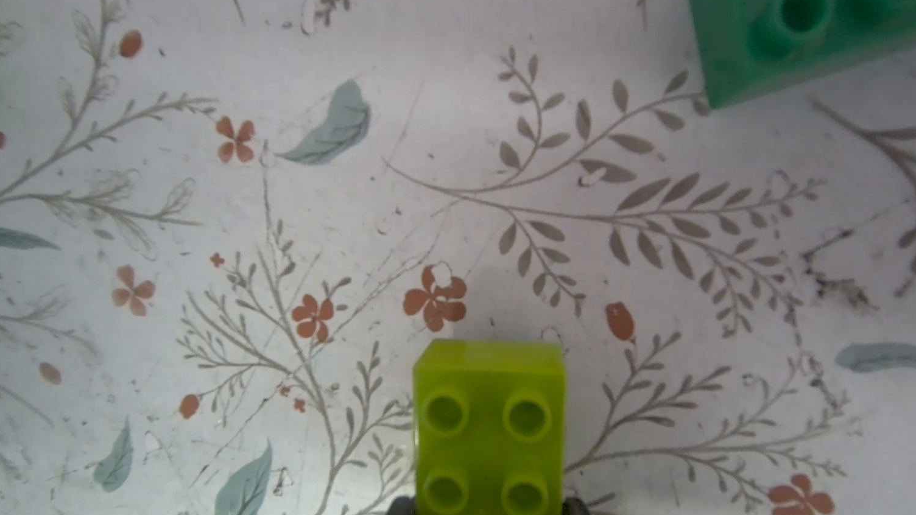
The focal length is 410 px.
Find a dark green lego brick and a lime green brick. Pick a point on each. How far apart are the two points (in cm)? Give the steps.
Dark green lego brick: at (804, 3), depth ≈ 7.2 cm
Lime green brick: at (487, 389), depth ≈ 8.4 cm
Difference across the image ≈ 8.6 cm
Depth difference = 8.4 - 7.2 = 1.2 cm
Total distance = sqrt(difference across the image^2 + depth difference^2) = sqrt(8.6^2 + 1.2^2) = 8.7 cm
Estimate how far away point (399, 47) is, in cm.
10.4
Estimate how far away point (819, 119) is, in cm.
9.3
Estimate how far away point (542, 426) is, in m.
0.082
